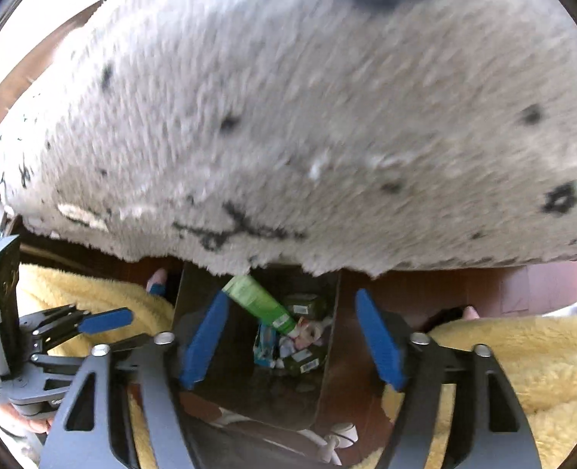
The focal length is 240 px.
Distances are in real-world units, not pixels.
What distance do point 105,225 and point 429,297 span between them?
0.51m

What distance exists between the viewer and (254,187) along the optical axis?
10.3 centimetres

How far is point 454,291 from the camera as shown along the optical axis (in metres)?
0.37

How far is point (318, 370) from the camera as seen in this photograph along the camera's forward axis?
36.2 centimetres

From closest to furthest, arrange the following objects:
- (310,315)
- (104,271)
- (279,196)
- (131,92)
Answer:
(131,92)
(279,196)
(310,315)
(104,271)

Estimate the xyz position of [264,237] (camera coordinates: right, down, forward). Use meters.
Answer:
(-0.015, 0.002, 0.151)

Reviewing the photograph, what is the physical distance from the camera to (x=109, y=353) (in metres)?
0.06

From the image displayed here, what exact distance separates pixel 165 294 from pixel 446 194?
0.53 m

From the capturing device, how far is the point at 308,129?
70 mm

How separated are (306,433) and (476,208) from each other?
41.0cm

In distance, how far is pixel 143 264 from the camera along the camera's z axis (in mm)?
556

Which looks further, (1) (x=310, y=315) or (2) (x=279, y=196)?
(1) (x=310, y=315)

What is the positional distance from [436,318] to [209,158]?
0.45m

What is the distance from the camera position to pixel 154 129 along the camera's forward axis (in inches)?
3.07

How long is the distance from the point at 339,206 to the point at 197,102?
0.234 ft

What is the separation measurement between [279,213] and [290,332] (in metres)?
0.34

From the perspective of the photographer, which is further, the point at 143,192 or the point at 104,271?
the point at 104,271

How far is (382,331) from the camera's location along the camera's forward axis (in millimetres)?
82

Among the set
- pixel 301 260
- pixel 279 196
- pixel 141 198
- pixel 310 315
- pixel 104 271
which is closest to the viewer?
pixel 279 196

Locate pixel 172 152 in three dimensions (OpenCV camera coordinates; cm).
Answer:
(-5.0, -3.5, 8.9)

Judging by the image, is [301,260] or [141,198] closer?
[141,198]

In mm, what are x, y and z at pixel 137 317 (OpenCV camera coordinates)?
(-254, 140, 322)

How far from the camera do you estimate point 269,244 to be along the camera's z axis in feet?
0.53
